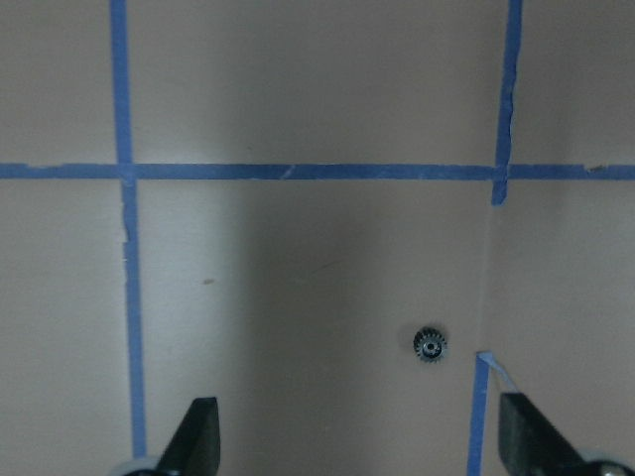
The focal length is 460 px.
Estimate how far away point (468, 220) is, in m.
0.303
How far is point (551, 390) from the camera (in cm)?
32.4
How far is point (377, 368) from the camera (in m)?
0.320
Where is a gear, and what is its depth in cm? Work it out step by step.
Position in the image: (431, 344)
Endpoints: (430, 327), (430, 362)
Apparent span = 362 − 327 = 35 px
True span ≈ 2.4 cm
Distance from the camera = focal length × true span ÷ apparent span = 460 × 2.4 ÷ 35 = 31.5 cm
